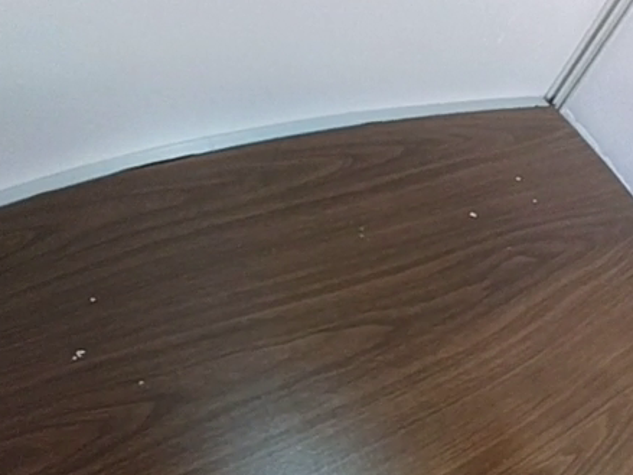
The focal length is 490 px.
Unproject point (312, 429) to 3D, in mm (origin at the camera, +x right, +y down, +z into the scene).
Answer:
(-5, 142, 342)

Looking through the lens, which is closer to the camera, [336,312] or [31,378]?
[31,378]

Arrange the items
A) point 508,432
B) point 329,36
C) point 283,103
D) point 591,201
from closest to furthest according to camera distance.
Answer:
point 508,432 → point 329,36 → point 283,103 → point 591,201

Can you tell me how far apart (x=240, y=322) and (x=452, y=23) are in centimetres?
43.3

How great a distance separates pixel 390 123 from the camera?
0.58 meters

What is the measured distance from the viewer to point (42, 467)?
0.934ft

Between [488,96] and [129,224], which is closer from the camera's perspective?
[129,224]

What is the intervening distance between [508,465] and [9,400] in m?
0.40

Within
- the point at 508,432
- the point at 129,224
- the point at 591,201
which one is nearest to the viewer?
the point at 508,432

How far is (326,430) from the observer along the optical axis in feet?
1.13

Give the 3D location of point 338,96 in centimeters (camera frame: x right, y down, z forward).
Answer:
(2.3, -17.0, 57.0)

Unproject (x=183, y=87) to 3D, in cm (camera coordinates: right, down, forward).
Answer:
(-13.4, -15.0, 46.1)

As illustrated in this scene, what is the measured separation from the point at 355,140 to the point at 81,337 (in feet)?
1.17

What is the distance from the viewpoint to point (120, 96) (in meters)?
0.43

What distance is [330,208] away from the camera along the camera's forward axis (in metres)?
0.48

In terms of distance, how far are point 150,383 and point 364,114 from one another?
0.40 metres

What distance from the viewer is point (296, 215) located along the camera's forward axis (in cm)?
46.5

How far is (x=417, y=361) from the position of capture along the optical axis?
393mm

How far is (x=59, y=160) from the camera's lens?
0.45 meters

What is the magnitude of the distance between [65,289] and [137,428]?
135mm

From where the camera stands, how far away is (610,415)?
0.39 meters

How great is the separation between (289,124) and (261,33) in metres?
0.12

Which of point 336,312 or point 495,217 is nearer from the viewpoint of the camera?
point 336,312
